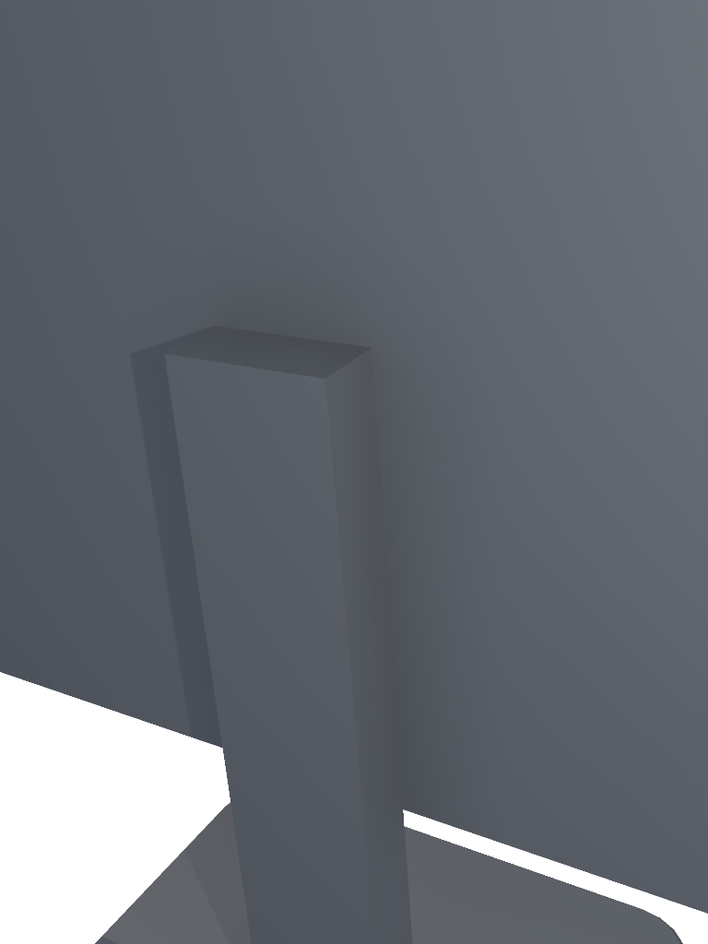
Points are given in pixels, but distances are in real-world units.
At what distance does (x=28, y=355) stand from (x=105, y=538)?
7.1cm

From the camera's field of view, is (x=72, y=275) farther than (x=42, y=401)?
No

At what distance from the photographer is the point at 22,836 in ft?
1.942

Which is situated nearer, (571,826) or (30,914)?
(571,826)

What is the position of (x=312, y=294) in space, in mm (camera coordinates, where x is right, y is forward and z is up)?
(-12, 358, 51)

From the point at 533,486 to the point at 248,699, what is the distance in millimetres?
125

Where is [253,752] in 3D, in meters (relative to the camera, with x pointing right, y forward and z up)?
(-0.033, 0.417, -0.094)

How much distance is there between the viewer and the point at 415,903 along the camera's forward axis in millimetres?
523

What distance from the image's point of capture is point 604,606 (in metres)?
0.352

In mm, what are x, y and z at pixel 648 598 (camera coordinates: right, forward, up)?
(81, 343, -35)

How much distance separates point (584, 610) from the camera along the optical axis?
1.167ft

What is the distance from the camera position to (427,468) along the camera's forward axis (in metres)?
0.364

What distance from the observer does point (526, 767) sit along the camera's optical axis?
39.3 cm

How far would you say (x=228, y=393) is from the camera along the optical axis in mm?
355

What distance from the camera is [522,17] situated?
0.294 m

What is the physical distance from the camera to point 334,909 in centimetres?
43.0

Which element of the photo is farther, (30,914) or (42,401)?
(30,914)

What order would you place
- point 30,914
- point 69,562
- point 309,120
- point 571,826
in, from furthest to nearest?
1. point 30,914
2. point 69,562
3. point 571,826
4. point 309,120

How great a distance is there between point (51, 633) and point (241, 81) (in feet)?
0.807

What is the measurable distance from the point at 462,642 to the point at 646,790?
70mm

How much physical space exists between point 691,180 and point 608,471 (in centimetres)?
8.1

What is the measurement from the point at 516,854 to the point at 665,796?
0.205 m

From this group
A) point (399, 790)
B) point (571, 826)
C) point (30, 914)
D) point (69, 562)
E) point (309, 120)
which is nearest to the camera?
point (309, 120)
